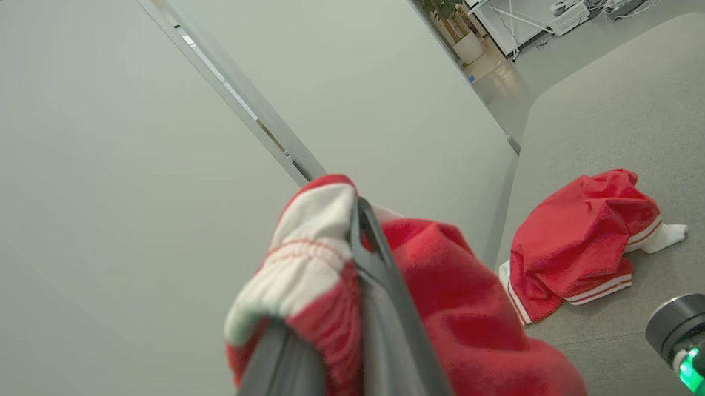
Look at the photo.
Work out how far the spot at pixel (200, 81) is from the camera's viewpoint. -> around 69.6 centimeters
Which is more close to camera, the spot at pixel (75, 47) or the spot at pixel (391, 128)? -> the spot at pixel (75, 47)
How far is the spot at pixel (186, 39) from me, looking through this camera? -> around 72.6 centimeters
